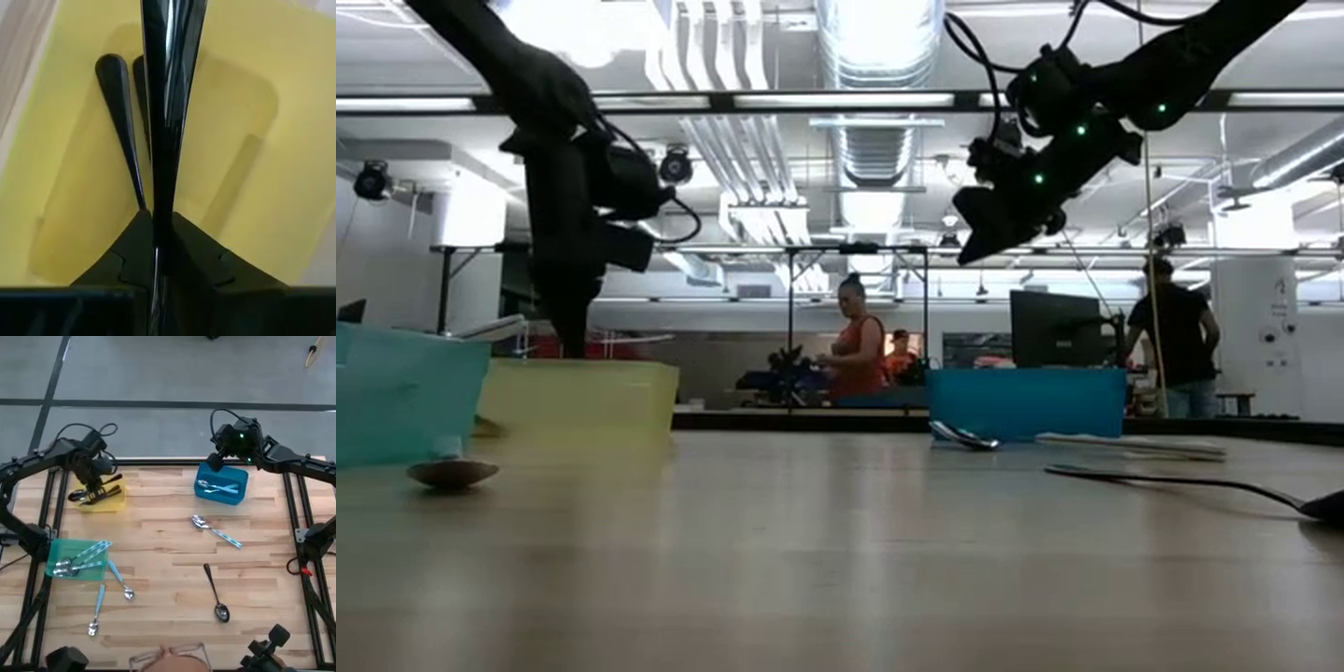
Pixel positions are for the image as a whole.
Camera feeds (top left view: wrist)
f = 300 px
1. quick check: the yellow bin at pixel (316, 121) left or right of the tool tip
right
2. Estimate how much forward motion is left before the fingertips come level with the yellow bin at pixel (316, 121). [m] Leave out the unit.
0.083
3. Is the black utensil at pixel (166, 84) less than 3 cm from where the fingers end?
No
